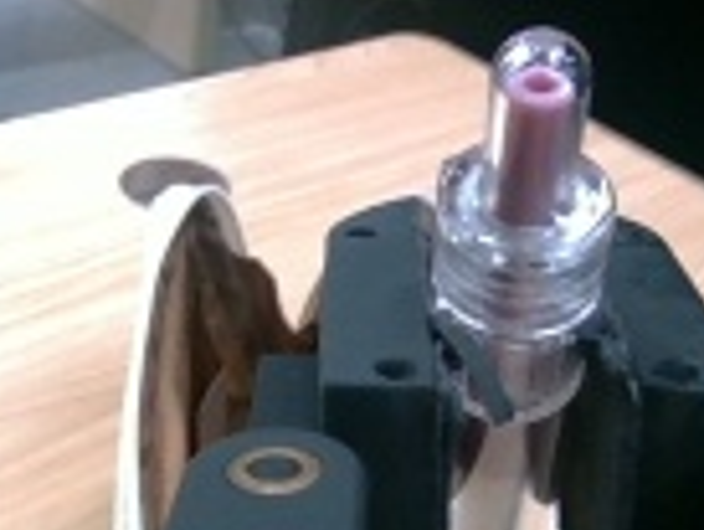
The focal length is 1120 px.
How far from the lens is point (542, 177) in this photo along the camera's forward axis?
83mm

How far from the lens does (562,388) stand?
0.092 metres

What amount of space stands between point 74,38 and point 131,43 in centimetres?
10.4

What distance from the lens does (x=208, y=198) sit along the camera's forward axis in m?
0.310

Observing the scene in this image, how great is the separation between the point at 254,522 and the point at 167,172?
45.2 cm

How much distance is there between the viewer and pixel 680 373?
0.268 feet

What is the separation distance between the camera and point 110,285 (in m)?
0.432

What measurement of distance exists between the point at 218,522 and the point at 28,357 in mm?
339

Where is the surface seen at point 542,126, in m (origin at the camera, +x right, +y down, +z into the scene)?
(0.014, -0.010, 0.080)

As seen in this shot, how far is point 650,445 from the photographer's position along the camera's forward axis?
0.260 feet

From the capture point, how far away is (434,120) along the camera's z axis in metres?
0.599

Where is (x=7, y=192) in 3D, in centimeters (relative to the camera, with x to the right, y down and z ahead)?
(-14.5, -3.0, 47.5)

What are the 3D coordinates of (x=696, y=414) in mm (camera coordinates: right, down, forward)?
(24, 11, 78)

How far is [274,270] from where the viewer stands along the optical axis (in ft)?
1.506

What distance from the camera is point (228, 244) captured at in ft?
1.100
